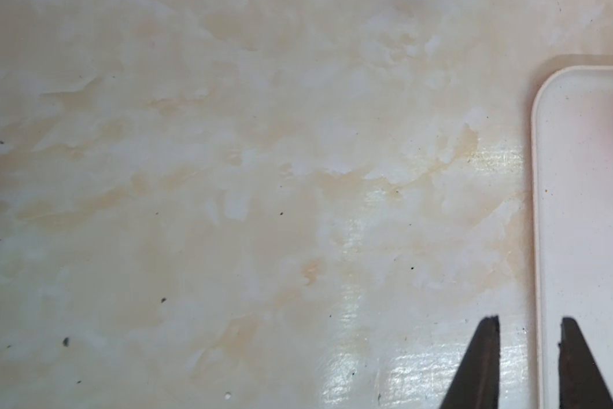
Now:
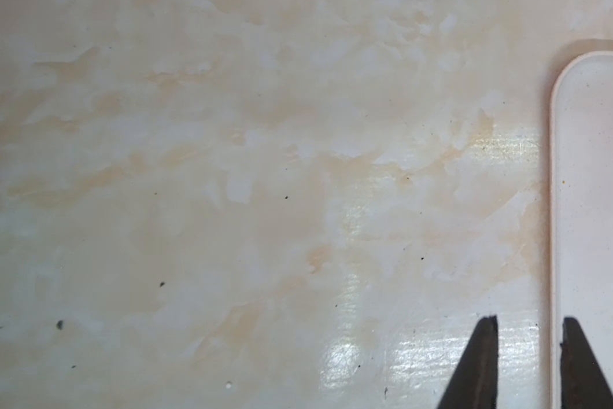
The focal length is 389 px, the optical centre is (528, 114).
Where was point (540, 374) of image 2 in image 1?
[528, 376]
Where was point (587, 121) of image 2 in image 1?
[567, 132]
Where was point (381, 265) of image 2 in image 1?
[373, 276]
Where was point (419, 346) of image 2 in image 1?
[411, 352]
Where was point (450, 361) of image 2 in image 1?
[442, 366]
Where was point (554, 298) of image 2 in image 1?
[540, 303]
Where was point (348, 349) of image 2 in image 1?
[342, 357]
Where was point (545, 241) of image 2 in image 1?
[529, 248]
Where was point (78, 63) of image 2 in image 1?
[83, 93]
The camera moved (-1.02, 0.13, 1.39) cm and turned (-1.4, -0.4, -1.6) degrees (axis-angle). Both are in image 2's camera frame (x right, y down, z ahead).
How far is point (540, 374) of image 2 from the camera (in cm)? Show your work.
Match in image 1: (528, 376)
Lens distortion: small, but non-square pixels can throw off triangulation
Depth by eye ≈ 24.0 cm
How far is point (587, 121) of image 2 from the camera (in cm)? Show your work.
Match in image 1: (567, 132)
Lens distortion: small
Without the rotation = (567, 132) rotated by (1.4, 0.4, 1.6) degrees = (569, 124)
Disparity in x = 569 - 587 = -18 px
Pixels from centre = 569 - 528 = 41 px
Depth = (focal length × move right - pixels from centre × move ahead) / disparity = (389 × (-1.02) - 41 × 1.39) / (-18) = (-396.78 - 56.99) / (-18) = -453.77 / (-18) = 25.2 cm
